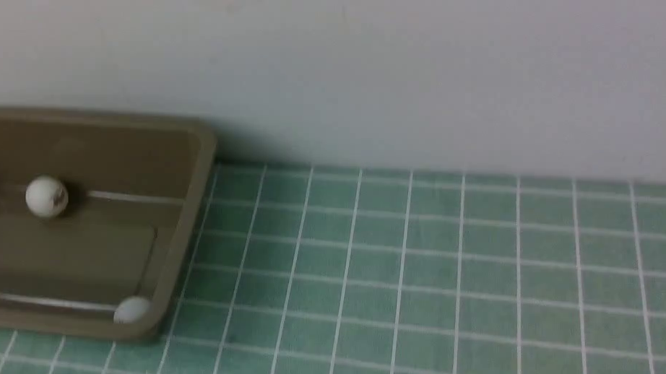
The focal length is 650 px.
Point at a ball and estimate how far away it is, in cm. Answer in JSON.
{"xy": [47, 193], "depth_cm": 64.4}
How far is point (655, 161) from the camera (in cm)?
57.0
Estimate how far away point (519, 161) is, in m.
0.604
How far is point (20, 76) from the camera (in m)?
0.625
